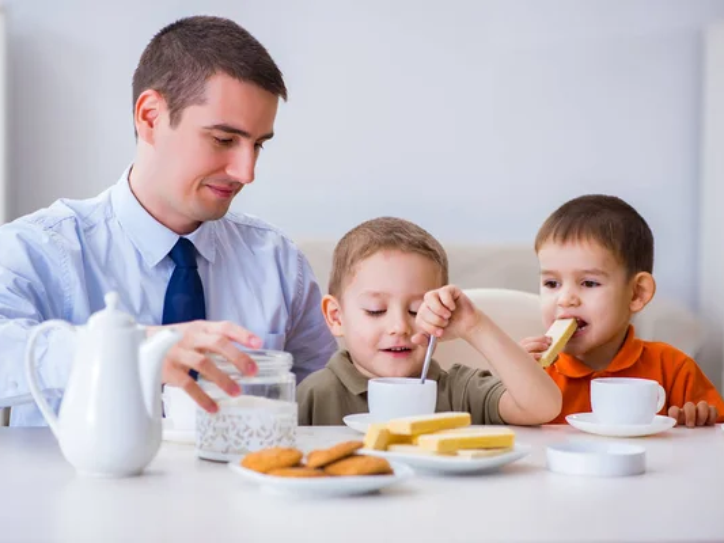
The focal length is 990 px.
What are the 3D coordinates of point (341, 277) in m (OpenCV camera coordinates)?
(-0.04, 0.01, 1.76)

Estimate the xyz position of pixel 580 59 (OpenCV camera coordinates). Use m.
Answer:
(0.79, -0.77, 3.58)

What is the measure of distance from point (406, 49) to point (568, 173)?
2.39 feet

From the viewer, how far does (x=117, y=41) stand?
3.33 m

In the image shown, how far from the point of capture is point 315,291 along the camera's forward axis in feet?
6.97

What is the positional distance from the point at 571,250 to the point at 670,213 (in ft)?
5.98

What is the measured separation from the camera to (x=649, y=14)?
3628mm

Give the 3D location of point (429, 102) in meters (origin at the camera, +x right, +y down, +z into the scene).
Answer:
(0.24, -0.60, 3.49)

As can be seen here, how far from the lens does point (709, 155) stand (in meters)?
3.51

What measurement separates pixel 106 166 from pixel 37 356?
219cm

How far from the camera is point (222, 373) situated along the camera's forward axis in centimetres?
106

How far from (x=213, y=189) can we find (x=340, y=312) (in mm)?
323

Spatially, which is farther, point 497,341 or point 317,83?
point 317,83

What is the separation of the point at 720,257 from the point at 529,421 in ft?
7.53

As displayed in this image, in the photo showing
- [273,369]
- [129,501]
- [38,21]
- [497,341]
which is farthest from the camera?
[38,21]

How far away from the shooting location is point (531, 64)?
11.6 ft

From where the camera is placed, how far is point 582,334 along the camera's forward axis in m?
1.90

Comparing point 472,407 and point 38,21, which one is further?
point 38,21

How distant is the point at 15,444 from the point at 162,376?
0.96ft

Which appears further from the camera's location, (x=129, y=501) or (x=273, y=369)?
(x=273, y=369)

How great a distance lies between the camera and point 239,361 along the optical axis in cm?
106

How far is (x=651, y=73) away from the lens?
3626mm

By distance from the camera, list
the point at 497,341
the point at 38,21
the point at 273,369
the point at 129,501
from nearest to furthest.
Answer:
the point at 129,501, the point at 273,369, the point at 497,341, the point at 38,21
